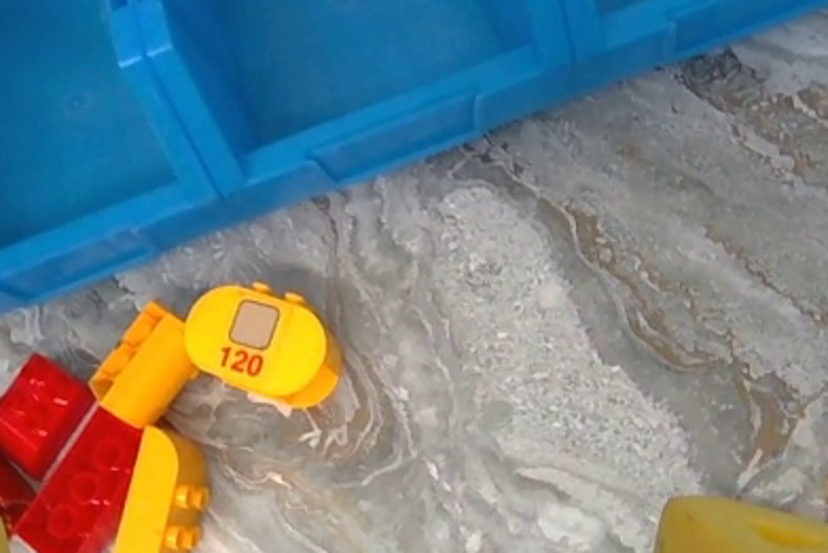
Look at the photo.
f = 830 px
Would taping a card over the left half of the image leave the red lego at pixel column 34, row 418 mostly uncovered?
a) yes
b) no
b
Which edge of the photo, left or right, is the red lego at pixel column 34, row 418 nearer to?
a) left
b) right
a
